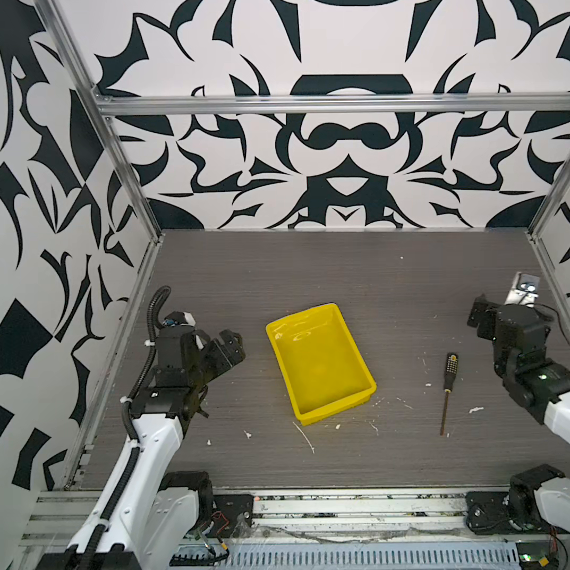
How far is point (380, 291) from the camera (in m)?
1.10
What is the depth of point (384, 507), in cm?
76.7
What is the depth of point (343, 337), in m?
0.93
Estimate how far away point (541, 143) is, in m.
1.05
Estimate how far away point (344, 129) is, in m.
1.02
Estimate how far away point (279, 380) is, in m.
0.85
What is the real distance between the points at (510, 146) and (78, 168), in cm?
106.6
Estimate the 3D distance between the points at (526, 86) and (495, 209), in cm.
37.7
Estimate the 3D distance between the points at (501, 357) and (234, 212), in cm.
88.1
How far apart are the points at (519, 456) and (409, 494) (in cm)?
24.4
